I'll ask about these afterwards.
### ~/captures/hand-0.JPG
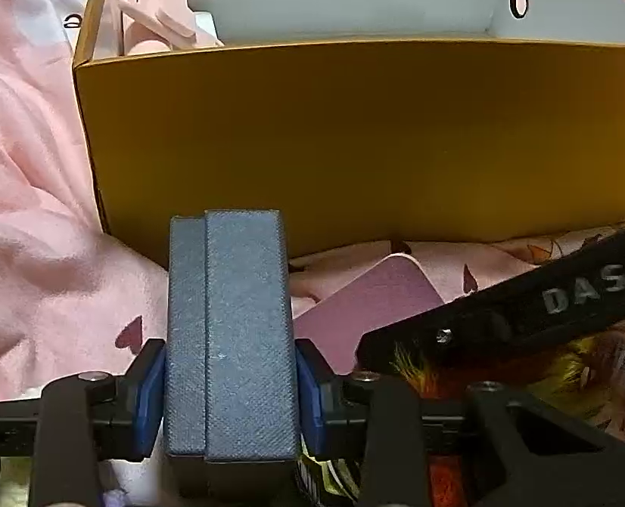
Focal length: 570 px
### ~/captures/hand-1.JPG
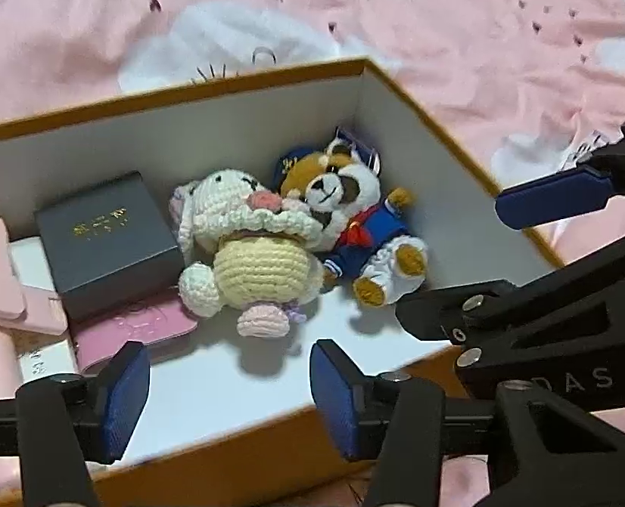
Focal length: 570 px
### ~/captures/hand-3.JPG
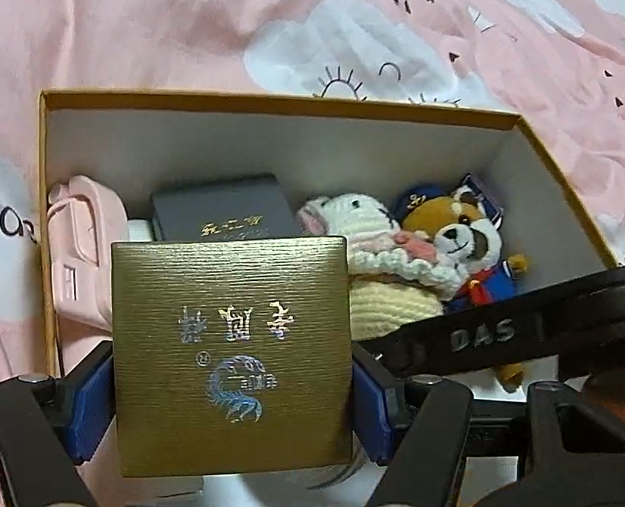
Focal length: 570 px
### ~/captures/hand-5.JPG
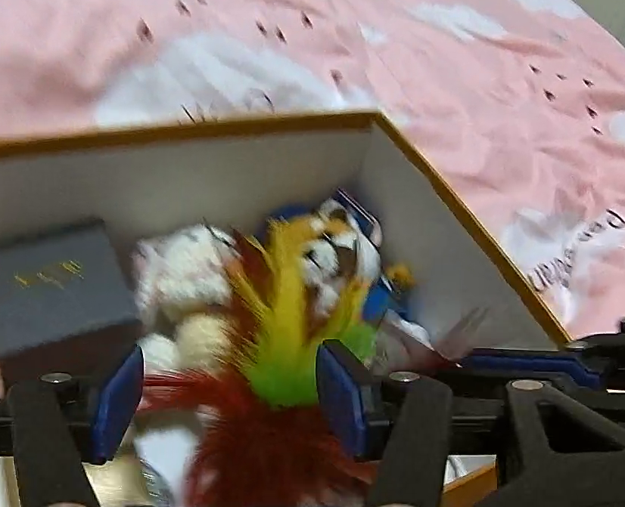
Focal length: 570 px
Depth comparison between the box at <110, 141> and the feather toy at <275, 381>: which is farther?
the box
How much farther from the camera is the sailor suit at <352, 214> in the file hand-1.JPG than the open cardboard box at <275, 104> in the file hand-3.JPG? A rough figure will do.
85mm
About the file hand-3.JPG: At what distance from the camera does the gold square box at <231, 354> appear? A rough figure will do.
123mm
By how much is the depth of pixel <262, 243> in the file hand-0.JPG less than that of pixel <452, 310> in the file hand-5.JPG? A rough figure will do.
150mm
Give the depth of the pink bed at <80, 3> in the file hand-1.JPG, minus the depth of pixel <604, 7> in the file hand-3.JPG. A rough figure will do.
-484mm
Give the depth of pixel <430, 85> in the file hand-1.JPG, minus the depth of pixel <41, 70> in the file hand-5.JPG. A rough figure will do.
143mm
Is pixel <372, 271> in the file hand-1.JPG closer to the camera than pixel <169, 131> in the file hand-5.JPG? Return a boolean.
false
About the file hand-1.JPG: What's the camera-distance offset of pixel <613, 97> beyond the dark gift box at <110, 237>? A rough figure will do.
217mm
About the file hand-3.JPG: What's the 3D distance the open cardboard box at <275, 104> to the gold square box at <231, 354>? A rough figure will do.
184mm
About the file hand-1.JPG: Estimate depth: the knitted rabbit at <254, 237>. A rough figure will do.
305mm
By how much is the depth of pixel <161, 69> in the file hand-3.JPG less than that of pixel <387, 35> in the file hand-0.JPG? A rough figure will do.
65mm
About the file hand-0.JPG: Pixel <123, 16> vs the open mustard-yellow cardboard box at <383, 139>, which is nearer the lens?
the open mustard-yellow cardboard box at <383, 139>
